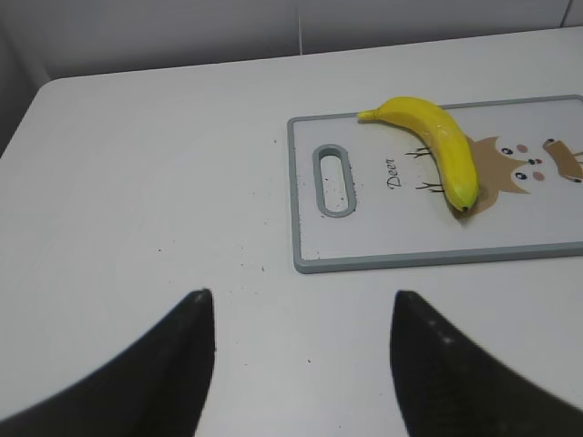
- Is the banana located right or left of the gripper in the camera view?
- right
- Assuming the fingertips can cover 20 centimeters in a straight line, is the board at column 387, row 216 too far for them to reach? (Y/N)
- Y
